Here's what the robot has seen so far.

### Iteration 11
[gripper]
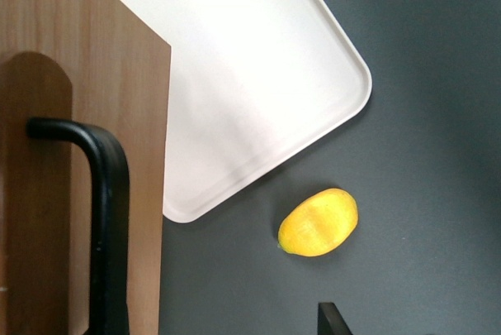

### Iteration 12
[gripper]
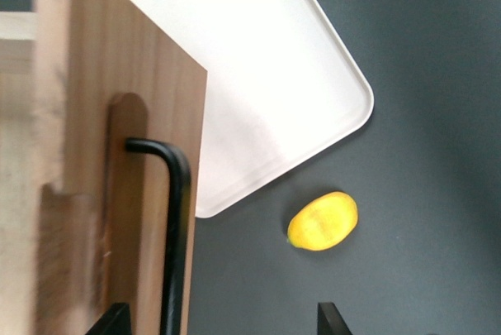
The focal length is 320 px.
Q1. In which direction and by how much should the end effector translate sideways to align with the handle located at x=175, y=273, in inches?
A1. 0.7in left

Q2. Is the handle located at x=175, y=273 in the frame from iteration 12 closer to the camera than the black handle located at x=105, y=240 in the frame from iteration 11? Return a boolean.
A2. false

